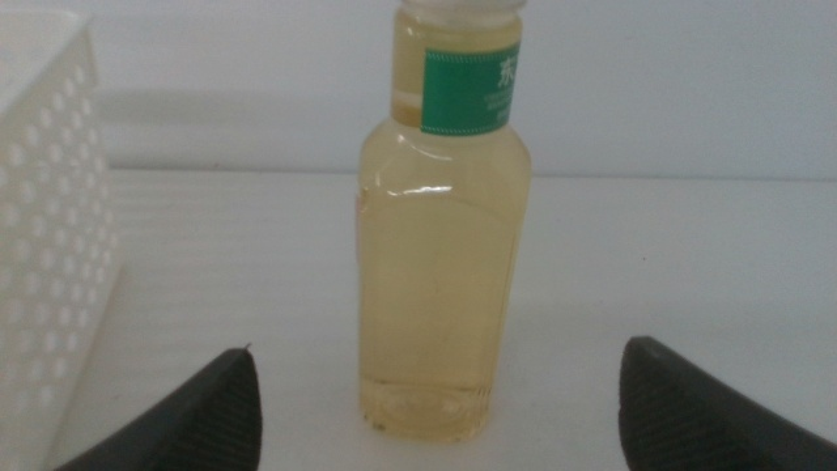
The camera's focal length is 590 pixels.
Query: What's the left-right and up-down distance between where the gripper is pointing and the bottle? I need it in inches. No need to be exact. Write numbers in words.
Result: zero inches right; one inch up
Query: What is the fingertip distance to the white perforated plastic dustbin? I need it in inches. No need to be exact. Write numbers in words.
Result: eight inches
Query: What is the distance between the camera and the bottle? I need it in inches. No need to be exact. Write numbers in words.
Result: seven inches
